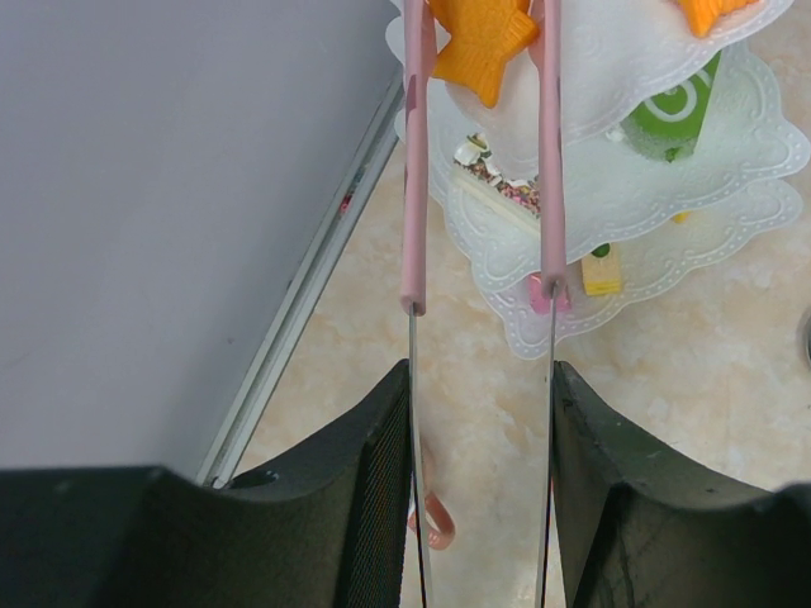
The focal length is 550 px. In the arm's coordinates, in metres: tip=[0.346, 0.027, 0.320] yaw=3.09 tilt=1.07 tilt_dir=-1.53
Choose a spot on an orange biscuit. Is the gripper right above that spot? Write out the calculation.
Orange biscuit: at (492, 28)
Going straight down, the gripper lands at: (544, 400)
Gap right in the picture ≈ 0.003 m
Gap up in the picture ≈ 0.105 m
Picture right, in the arm's axes = (cos(yaw), sin(yaw)) = (cos(3.09), sin(3.09)) = (-0.999, 0.052)
Picture up, in the arm's axes = (-sin(yaw), cos(yaw)) = (-0.052, -0.999)
Move = gap right × picture right + gap up × picture up = 0.003 × (-0.999, 0.052) + 0.105 × (-0.052, -0.999) = (-0.008, -0.105) m
Goal = tip + move = (0.346, 0.027) + (-0.008, -0.105) = (0.338, -0.078) m
Distance to move = √((-0.008)² + (-0.105)²) = 0.105 m
Lined up (within 0.02 m)? 0.105 ≥ 0.02, so no
